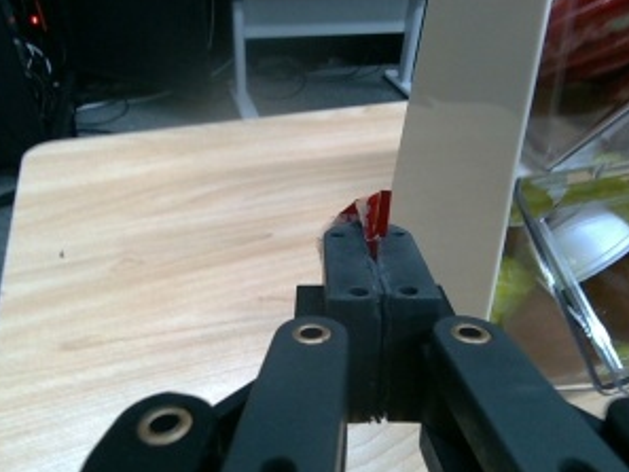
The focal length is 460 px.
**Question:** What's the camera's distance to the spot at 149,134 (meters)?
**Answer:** About 0.439 m.

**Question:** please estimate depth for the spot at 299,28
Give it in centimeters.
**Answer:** About 178.9 cm.

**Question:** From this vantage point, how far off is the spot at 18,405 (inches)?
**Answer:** About 9.3 in.

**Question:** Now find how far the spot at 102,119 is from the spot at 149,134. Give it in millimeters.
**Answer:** About 1431 mm.

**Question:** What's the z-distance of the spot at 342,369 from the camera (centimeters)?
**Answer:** About 6.5 cm.

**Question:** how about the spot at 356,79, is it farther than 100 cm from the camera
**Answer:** Yes.

